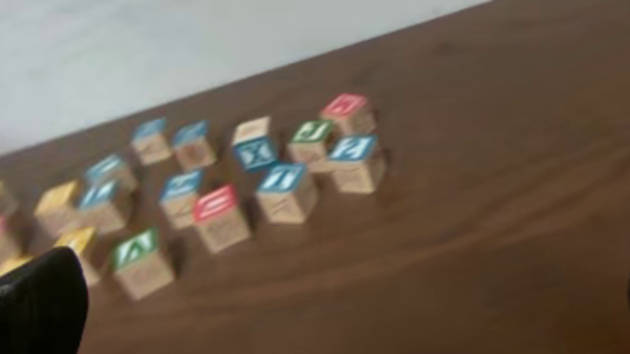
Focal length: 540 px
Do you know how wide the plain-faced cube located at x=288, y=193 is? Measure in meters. 0.042 meters
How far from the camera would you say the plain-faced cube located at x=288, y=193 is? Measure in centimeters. 37.1 centimeters
